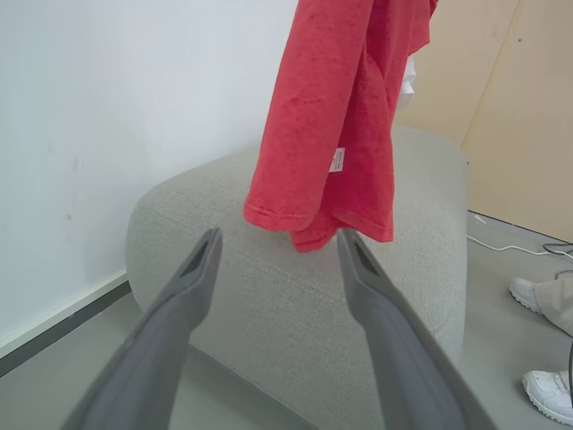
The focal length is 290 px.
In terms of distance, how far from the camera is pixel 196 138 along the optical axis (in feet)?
2.38

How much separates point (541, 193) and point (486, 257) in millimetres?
463

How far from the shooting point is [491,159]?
131.5cm

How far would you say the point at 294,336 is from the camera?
370 mm

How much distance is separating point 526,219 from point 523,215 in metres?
0.02

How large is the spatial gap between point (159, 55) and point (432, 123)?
1243 millimetres

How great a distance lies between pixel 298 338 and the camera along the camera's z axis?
0.37 m

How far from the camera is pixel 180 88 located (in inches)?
24.92

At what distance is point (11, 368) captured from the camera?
1.571 ft

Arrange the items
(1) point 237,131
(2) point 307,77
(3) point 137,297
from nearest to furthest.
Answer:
(2) point 307,77 < (3) point 137,297 < (1) point 237,131

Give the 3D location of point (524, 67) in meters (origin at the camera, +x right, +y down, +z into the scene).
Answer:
(0.938, -0.580, 1.136)

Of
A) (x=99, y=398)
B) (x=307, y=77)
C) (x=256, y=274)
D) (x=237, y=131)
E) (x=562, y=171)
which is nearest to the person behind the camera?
(x=99, y=398)

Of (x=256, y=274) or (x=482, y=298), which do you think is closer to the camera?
(x=256, y=274)

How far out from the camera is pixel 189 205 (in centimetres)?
45.4

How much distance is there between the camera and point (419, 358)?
0.07m

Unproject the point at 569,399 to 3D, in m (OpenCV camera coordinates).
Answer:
(0.589, 0.382, 0.559)

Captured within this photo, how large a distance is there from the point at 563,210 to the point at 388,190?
146.0 cm

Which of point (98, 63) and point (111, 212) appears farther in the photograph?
point (111, 212)

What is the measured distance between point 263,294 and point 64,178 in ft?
1.33

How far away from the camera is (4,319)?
457 mm

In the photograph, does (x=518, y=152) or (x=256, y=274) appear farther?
(x=518, y=152)

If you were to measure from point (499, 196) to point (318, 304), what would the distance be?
4.585ft

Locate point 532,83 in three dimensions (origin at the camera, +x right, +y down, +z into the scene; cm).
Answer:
(97.4, -52.1, 114.4)
